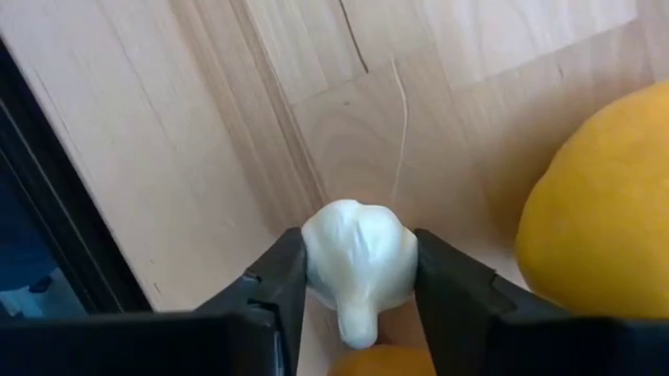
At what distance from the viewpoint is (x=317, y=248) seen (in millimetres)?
91

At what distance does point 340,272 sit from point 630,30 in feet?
0.302

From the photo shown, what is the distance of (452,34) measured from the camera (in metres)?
0.089

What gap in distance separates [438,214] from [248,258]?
68 mm

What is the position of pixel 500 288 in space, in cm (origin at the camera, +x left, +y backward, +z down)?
(-3.2, -6.6, 2.0)

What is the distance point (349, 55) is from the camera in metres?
0.096

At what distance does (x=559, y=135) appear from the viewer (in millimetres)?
90

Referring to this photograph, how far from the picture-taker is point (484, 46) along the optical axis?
0.088 meters

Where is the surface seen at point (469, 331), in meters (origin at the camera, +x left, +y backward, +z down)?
(-0.029, -0.071, 0.030)

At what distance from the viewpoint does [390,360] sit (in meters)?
0.096

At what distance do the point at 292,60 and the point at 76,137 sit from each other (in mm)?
88

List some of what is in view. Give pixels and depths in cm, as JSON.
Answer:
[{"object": "small white bulb", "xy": [359, 256], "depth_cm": 8.7}, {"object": "lemon", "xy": [596, 209], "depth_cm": 5.9}]

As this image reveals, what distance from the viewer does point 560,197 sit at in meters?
0.066

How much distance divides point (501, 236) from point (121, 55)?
134 mm

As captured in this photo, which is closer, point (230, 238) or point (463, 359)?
point (463, 359)

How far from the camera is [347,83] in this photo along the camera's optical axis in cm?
9.8

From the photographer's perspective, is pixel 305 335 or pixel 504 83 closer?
pixel 504 83

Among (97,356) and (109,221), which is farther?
(109,221)
